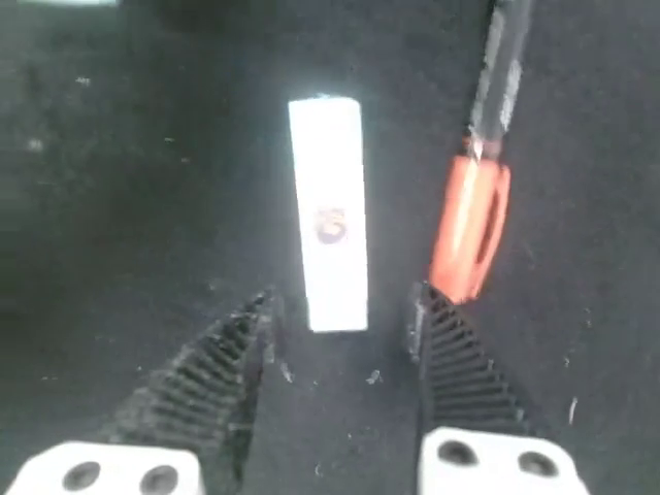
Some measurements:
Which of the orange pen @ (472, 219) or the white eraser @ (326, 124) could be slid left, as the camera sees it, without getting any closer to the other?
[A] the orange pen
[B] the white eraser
B
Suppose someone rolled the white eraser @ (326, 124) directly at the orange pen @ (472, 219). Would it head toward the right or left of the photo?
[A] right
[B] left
A
